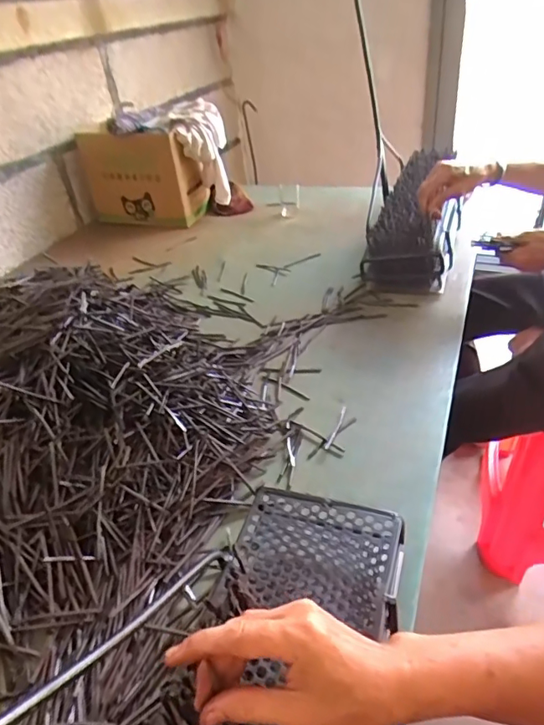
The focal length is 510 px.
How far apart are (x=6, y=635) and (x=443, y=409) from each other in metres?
0.572

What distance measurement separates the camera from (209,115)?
4.298 ft

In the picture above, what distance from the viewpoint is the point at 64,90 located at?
138.8 cm

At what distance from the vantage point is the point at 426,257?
3.061 ft

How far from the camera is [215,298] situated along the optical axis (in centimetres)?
106.6

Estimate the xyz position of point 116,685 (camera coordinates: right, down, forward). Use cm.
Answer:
(-13.6, 28.4, 45.2)

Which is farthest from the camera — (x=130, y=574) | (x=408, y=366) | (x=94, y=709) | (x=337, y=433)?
(x=408, y=366)

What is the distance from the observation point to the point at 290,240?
1.295 m

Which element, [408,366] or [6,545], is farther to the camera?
[408,366]

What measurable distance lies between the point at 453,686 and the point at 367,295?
0.771 metres

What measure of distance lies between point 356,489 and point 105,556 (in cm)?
29.0

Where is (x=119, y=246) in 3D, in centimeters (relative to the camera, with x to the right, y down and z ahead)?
(-40.9, -31.2, 138.0)

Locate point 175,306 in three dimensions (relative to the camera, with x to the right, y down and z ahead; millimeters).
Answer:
(-198, -115, 1054)

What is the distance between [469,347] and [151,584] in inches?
39.28

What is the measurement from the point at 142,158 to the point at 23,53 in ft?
1.155

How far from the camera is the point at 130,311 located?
81.8 cm

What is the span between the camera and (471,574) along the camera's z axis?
114.8 cm

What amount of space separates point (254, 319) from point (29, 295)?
15.73 inches

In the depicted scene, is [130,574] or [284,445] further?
[284,445]

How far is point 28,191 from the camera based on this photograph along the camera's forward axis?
132.8cm

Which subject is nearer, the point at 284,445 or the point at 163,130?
the point at 284,445

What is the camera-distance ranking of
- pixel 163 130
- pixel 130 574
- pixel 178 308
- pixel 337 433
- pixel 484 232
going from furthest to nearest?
pixel 484 232 > pixel 163 130 > pixel 178 308 > pixel 337 433 > pixel 130 574

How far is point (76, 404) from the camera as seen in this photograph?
64.6cm
